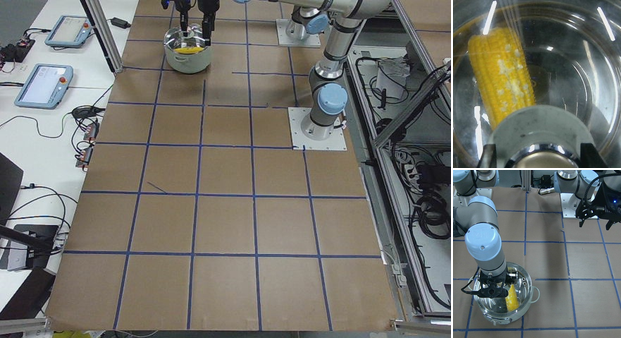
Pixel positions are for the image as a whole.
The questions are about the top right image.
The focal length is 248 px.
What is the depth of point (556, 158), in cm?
13.0
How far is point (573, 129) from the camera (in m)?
0.15
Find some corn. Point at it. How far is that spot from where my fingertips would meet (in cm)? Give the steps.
Where the fingertips would meet: pixel (537, 156), depth ≈ 16.0 cm
Corn: pixel (502, 72), depth ≈ 22.3 cm
Ahead = object depth - fingertip depth = 22.3 - 16.0 = 6.3 cm
Right of the fingertips ≈ -2.7 cm
Down from the fingertips ≈ -5.3 cm
Straight-line distance = sqrt(ahead^2 + right^2 + down^2) = sqrt(6.3^2 + (-2.7)^2 + (-5.3)^2) = 8.7 cm
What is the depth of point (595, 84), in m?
0.27
